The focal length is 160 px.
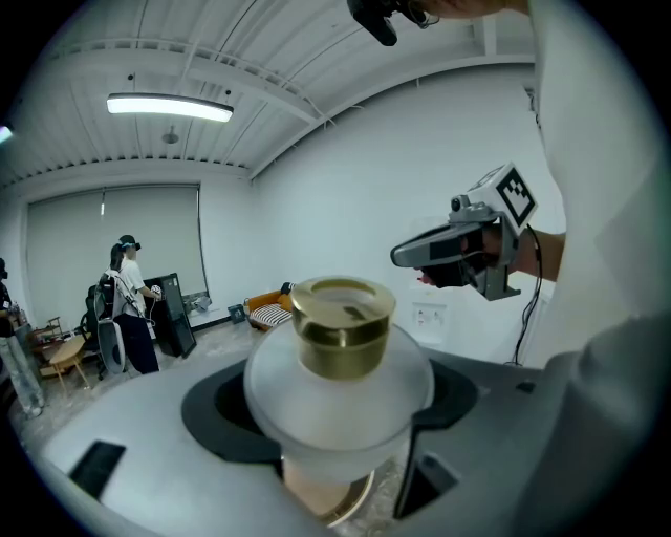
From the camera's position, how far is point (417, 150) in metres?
1.13

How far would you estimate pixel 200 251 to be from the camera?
7.907ft

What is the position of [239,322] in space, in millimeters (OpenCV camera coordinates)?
(-1784, 1003, 2610)

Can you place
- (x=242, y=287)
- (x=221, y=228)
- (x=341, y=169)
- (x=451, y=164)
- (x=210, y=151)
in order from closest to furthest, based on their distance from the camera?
(x=451, y=164) < (x=341, y=169) < (x=210, y=151) < (x=221, y=228) < (x=242, y=287)

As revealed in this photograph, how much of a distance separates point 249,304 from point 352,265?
1.65 metres

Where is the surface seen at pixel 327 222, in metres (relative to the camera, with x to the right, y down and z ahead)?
(-0.093, -0.569, 1.904)

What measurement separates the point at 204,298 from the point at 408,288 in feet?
10.67

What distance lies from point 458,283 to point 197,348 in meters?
2.88

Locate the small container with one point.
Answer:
(339,404)

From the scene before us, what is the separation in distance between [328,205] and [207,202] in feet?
7.78

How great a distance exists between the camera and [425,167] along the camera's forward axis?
1.13 metres

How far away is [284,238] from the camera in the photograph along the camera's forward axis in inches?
98.74

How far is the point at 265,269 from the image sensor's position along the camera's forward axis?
3097mm

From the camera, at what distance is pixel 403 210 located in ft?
4.39

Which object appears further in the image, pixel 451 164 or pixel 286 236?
pixel 286 236

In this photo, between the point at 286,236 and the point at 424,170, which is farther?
the point at 286,236

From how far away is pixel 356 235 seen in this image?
1687 millimetres

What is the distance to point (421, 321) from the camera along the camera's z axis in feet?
3.55
